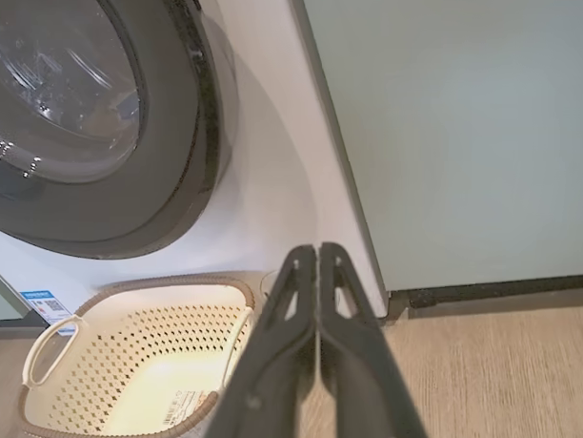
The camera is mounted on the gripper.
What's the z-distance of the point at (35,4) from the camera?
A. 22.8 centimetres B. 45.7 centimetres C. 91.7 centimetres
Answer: B
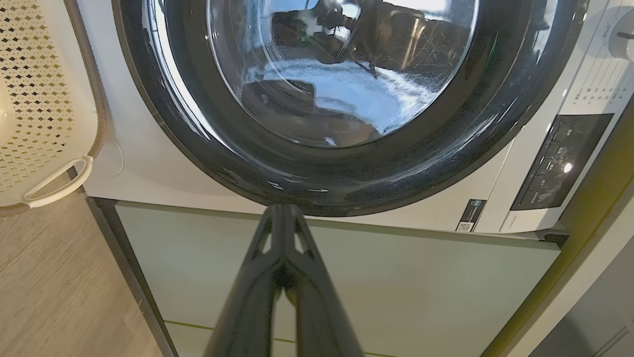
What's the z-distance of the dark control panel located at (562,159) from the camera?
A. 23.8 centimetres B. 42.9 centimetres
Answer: B
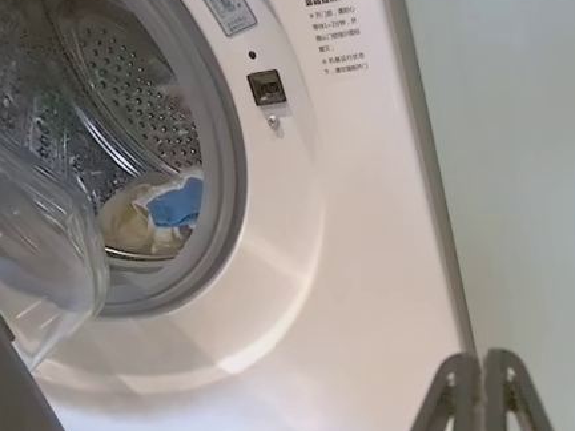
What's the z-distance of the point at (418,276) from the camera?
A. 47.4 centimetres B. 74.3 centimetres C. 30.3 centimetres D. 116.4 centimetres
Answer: A
